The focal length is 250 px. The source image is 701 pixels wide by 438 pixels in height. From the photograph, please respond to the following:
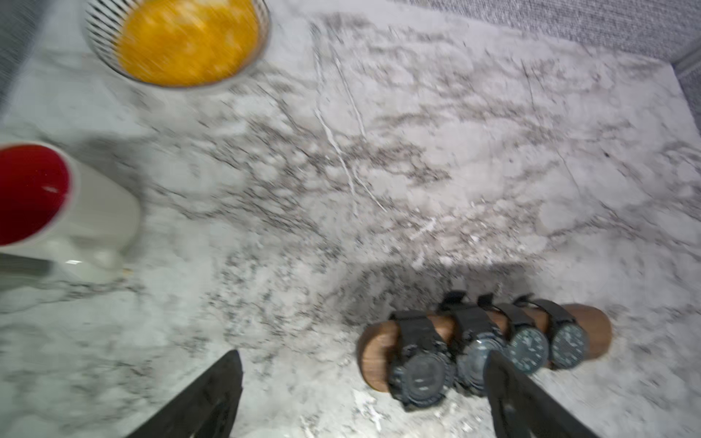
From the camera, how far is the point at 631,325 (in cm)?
33.7

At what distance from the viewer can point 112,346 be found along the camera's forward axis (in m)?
0.23

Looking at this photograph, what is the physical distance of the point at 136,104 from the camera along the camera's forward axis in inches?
11.49

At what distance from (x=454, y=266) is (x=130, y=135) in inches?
16.32

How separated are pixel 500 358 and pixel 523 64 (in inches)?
20.47

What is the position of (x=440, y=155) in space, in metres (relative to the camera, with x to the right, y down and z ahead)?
(0.119, -0.091, 0.351)

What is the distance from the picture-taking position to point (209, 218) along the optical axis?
0.903 ft

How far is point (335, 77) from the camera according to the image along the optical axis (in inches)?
13.80

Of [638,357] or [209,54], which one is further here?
[638,357]

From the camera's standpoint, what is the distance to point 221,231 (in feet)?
0.90

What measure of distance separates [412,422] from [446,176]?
0.28 meters

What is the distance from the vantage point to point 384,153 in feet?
1.10

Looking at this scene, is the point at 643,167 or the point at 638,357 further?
the point at 643,167

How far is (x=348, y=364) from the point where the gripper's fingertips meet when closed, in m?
0.19

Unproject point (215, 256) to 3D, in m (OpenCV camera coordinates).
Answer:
(-0.155, 0.034, 0.267)

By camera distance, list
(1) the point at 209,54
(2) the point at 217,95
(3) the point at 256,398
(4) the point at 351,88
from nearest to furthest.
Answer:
(3) the point at 256,398 < (1) the point at 209,54 < (2) the point at 217,95 < (4) the point at 351,88

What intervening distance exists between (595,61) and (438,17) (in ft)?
1.07

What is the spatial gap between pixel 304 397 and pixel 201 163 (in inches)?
10.58

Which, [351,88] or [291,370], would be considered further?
[351,88]

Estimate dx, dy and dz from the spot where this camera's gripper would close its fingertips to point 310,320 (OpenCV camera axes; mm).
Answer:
(-52, 49, 172)

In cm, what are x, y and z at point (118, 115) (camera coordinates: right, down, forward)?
(-28.0, -11.8, 28.5)

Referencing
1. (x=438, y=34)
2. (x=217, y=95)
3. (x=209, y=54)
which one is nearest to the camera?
(x=209, y=54)

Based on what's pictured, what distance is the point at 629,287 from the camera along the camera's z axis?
1.157 ft

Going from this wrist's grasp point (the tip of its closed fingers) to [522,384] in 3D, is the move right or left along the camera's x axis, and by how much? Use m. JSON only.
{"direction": "right", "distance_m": 0.050}

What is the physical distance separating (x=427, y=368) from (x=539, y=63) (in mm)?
528

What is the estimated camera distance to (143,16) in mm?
254

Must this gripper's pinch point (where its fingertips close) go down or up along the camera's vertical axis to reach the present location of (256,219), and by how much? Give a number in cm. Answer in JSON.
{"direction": "up", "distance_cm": 5.5}
